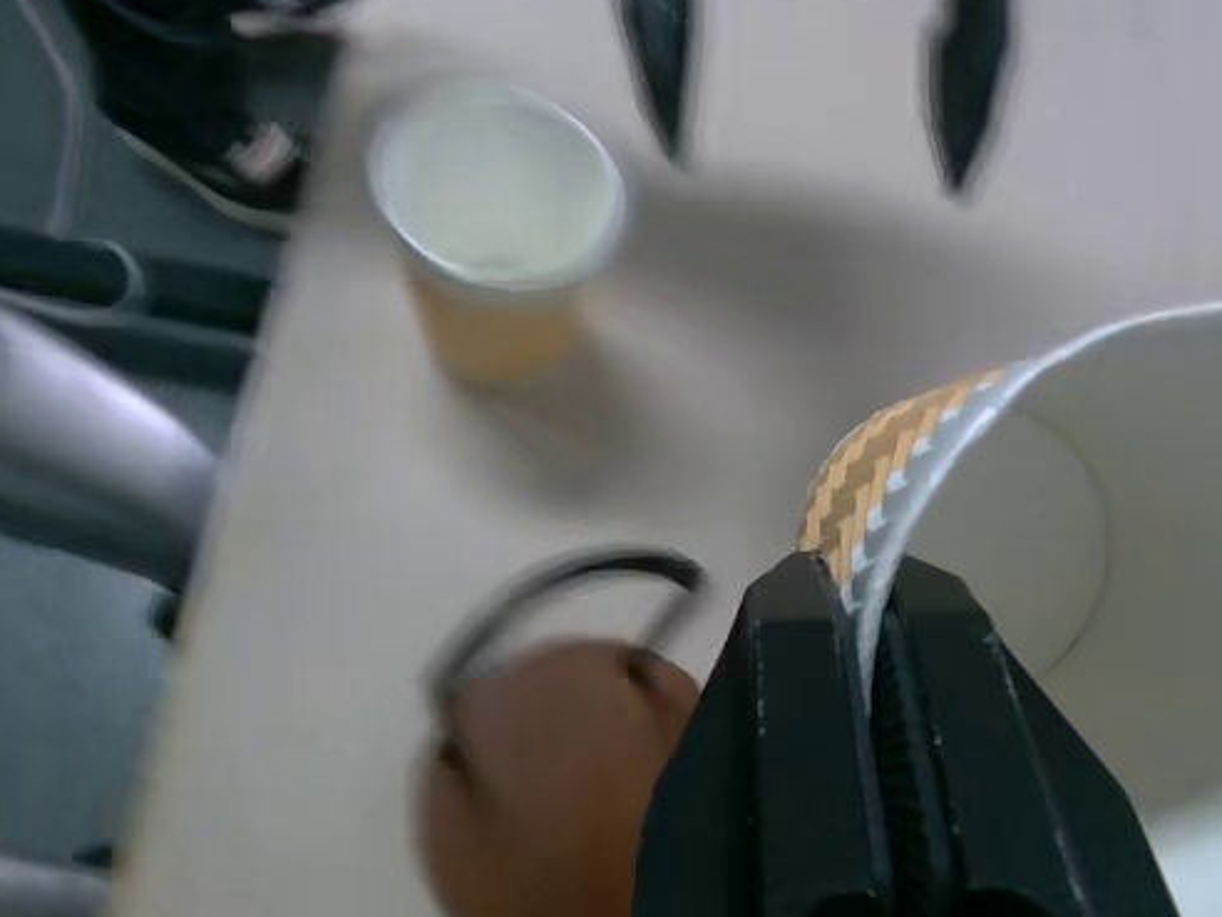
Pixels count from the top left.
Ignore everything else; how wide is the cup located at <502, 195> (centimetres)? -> It measures about 6.8 cm.
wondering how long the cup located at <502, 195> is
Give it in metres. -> 0.102 m or so.
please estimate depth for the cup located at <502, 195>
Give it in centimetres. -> About 31.3 cm from the camera.
